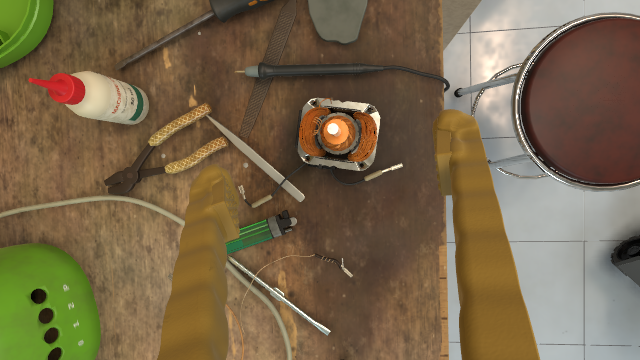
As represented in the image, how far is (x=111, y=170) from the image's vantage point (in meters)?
0.398

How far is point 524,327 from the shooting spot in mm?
62

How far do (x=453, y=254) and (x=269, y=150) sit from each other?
84.1 centimetres

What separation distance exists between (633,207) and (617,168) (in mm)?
577

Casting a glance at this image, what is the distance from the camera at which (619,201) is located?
0.988m

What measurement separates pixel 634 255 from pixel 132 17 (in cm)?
121.3

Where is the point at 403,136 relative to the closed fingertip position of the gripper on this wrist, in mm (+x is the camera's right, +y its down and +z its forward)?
(79, -35, 187)

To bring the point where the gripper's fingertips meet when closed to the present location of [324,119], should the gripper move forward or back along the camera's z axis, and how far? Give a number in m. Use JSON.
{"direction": "forward", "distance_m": 0.154}

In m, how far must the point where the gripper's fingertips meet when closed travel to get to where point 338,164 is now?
0.161

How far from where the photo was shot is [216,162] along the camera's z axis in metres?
0.384

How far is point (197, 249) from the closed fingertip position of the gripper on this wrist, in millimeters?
80

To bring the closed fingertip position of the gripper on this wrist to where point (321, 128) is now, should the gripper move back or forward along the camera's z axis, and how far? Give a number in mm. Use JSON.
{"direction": "forward", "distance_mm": 152}

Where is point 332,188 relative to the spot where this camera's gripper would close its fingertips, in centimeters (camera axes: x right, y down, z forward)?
(0.8, 1.8, 19.8)

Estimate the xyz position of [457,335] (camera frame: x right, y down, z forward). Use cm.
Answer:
(40.8, 46.1, 105.5)

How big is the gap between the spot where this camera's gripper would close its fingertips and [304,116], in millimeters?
160

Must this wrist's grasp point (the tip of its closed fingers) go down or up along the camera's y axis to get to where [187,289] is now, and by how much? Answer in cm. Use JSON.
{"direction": "down", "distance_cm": 4.0}

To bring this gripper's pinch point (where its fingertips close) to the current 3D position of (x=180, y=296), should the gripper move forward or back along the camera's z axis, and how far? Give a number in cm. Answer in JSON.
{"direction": "back", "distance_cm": 7.8}

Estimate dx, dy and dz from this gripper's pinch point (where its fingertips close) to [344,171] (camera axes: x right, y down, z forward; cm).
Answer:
(2.0, 0.1, 19.6)

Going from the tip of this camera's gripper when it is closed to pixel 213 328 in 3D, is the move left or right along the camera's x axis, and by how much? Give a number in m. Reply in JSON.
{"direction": "left", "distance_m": 0.031}

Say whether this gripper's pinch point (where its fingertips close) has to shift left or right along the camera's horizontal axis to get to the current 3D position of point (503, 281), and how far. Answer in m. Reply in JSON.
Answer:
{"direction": "right", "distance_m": 0.033}
